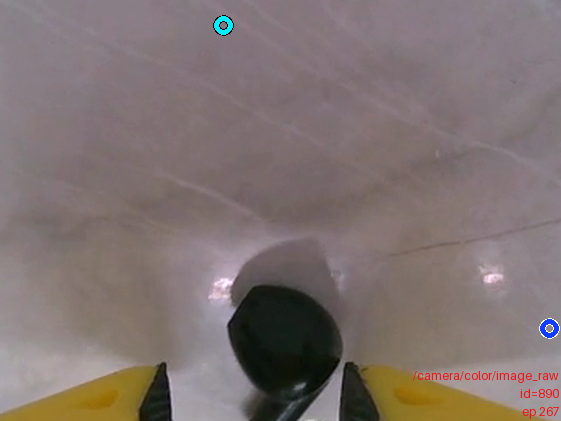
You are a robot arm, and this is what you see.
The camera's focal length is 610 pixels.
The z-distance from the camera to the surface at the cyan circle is 7.4 cm.
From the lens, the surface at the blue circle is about 9.7 cm away.
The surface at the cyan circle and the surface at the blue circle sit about 6.7 cm from each other.
